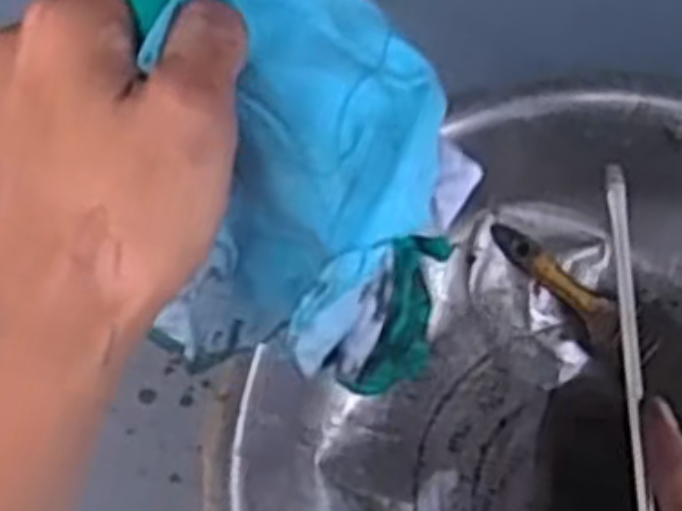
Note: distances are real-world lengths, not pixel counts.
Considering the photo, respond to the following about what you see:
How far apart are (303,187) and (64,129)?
0.082 metres

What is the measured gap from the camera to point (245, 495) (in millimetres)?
717

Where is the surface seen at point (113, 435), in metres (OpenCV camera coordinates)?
(-0.171, 0.137, 0.916)

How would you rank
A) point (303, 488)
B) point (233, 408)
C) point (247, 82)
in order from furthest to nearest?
point (303, 488) > point (233, 408) > point (247, 82)

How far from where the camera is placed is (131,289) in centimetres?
31.7

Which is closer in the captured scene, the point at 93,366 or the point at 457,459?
the point at 93,366

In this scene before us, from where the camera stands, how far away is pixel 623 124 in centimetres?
79.4

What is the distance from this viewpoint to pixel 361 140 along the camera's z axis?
1.207ft

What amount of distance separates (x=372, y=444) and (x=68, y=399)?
540mm

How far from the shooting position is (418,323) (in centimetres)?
39.4

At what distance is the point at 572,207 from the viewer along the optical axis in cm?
85.8

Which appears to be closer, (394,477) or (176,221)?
(176,221)

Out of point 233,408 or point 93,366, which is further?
point 233,408

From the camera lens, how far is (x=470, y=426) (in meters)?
0.855

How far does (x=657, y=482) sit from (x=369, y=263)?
112 mm

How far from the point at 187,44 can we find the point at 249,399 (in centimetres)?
43.2

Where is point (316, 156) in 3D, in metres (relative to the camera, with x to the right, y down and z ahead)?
(-0.007, -0.029, 0.367)

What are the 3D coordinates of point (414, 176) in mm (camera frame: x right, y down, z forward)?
(22, -23, 351)

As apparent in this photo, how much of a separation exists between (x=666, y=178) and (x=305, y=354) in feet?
1.716

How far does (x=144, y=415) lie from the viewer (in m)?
0.916

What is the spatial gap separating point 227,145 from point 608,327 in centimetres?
56.7

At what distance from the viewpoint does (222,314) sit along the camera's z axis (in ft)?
1.379

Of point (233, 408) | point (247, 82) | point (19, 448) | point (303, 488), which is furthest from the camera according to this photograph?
point (303, 488)
